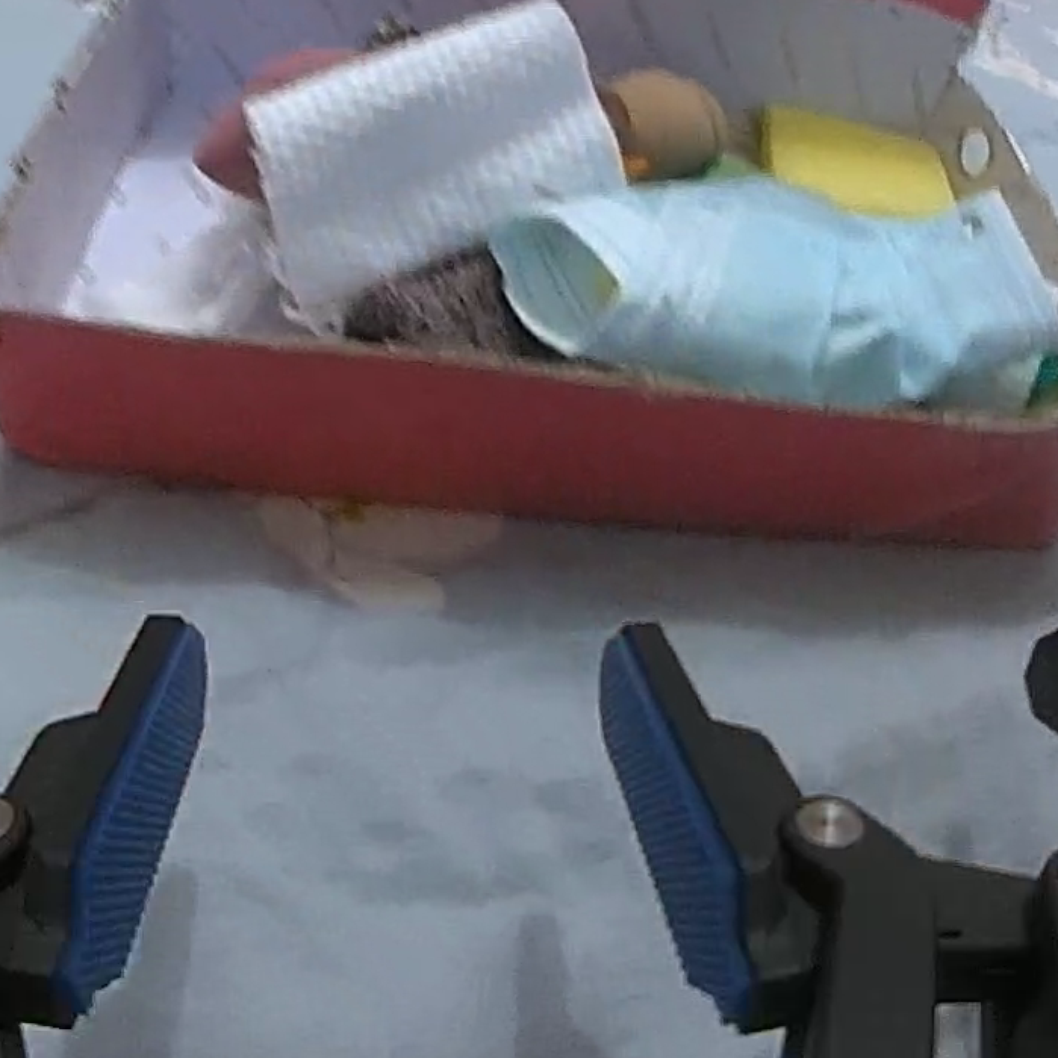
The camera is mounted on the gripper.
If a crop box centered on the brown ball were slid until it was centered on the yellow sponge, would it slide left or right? right
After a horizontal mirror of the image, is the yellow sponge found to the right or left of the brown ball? left
